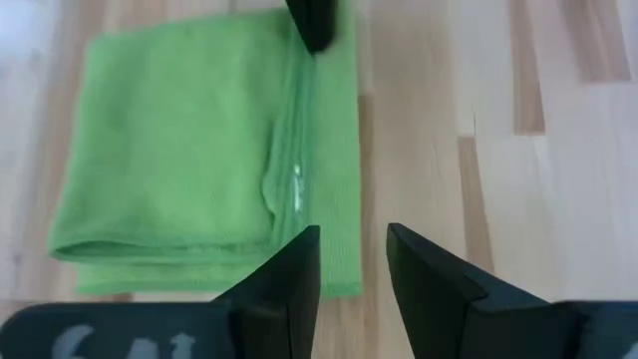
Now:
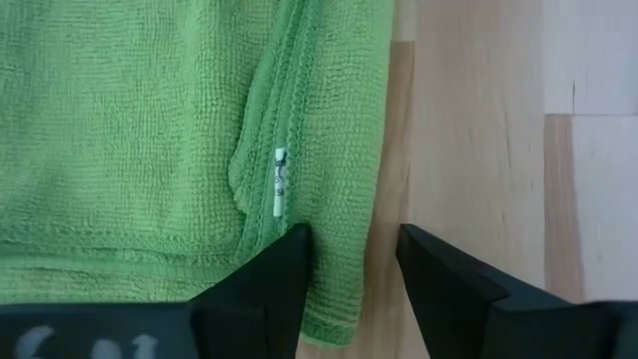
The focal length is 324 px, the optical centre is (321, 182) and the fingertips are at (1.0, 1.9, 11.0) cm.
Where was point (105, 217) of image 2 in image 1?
[180, 225]
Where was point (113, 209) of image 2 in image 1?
[185, 220]
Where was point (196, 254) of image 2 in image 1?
[243, 244]
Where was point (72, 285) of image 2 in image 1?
[159, 273]
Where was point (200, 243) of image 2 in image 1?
[245, 236]
